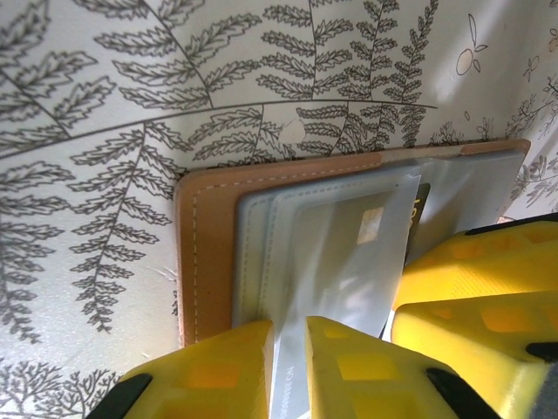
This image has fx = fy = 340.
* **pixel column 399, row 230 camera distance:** 10.9 cm
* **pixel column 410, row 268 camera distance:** 12.2 cm
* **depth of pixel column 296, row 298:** 9.4 cm
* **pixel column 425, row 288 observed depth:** 11.9 cm
